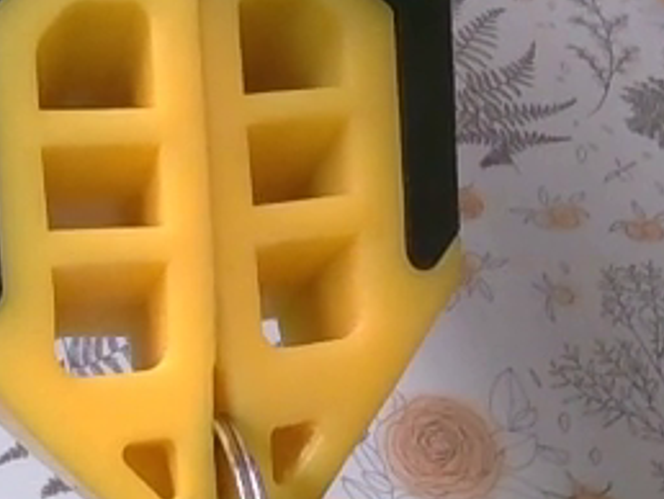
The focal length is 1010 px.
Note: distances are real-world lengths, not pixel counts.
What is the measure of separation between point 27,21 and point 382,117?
0.118 feet

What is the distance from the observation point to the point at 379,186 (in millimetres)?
102

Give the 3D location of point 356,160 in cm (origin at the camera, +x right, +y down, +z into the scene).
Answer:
(0.2, -0.9, 10.1)

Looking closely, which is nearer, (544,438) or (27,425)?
(27,425)

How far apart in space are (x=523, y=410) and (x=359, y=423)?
10.88 inches

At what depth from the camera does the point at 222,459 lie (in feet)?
0.32

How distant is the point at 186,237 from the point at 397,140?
0.02 meters

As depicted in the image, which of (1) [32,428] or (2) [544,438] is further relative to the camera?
(2) [544,438]

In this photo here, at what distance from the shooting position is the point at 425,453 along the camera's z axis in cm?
35.2

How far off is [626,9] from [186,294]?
1.617 ft

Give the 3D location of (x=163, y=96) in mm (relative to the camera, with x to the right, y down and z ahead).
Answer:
(-16, -14, 92)

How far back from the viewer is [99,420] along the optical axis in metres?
0.09

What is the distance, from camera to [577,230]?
42.9 cm

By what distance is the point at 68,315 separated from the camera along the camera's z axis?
10.0 cm

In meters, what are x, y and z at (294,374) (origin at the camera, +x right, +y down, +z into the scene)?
(-0.004, 0.012, 0.099)

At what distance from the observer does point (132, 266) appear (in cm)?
9.3

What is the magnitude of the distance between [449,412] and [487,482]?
0.03 metres

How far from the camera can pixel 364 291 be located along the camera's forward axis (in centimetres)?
10.2

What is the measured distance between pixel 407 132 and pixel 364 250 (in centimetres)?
1.3

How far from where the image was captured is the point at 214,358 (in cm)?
9.7
